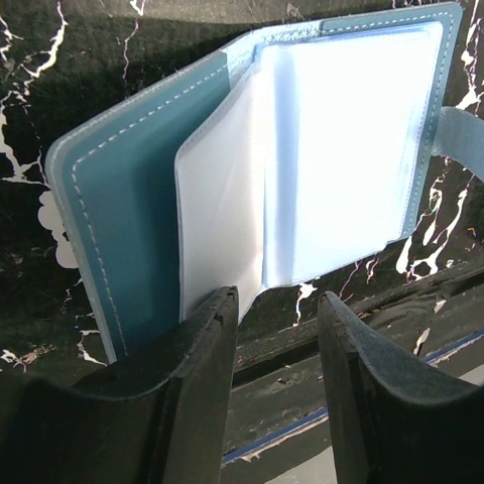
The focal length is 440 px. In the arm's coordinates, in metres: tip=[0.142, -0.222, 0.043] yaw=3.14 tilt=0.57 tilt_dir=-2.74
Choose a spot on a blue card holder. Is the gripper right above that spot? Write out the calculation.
Blue card holder: at (282, 111)
Where the gripper would land: (248, 264)
Gap right in the image ≈ 0.016 m
Gap up in the image ≈ 0.055 m
Image right, in the arm's axes = (cos(yaw), sin(yaw)) = (cos(3.14), sin(3.14)) = (-1.000, 0.002)
Image up, in the arm's axes = (-sin(yaw), cos(yaw)) = (-0.002, -1.000)
Move = gap right · image right + gap up · image up = 0.016 · (-1.000, 0.002) + 0.055 · (-0.002, -1.000) = (-0.016, -0.055) m
Goal = tip + move = (0.142, -0.222) + (-0.016, -0.055) = (0.126, -0.277) m
Distance to move = √((-0.016)² + (-0.055)²) = 0.057 m
Lined up (within 0.02 m)? 0.057 ≥ 0.02, so no
